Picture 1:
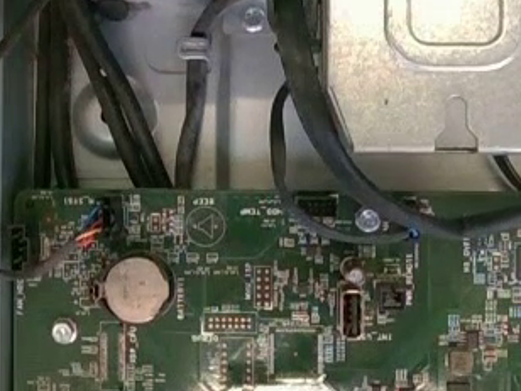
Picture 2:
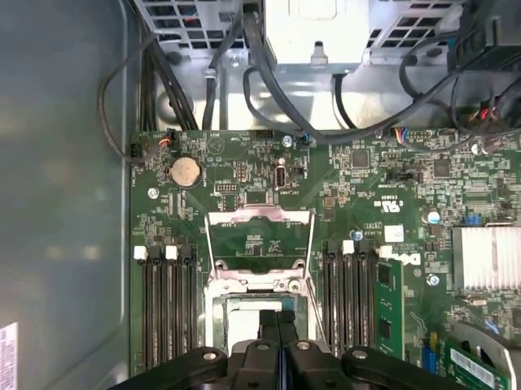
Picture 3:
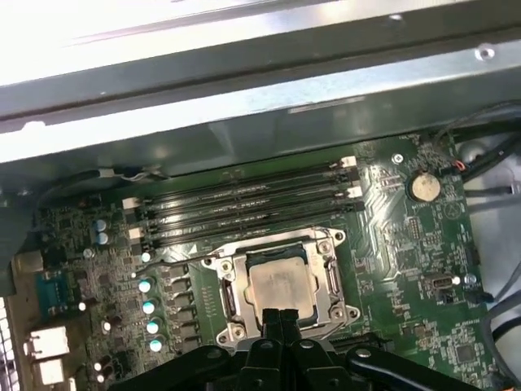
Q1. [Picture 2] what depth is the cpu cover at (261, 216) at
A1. Somewhere near 22.0 cm.

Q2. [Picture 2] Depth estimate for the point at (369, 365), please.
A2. It's roughly 10.0 cm from the lens.

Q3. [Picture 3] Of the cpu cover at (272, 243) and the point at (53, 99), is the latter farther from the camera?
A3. No

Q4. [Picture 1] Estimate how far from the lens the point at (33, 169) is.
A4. Depth: 22.4 cm.

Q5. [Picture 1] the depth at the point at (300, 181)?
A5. It's roughly 21.8 cm from the lens.

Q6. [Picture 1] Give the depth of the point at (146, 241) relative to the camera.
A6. Estimated at 21.1 cm.

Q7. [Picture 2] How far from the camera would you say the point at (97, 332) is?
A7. Depth: 18.3 cm.

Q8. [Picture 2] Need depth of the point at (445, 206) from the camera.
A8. Maybe 22.6 cm.

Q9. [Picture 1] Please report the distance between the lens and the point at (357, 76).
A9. About 12.5 cm.

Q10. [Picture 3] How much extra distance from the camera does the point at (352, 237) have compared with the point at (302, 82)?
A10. About 14.8 cm further away.

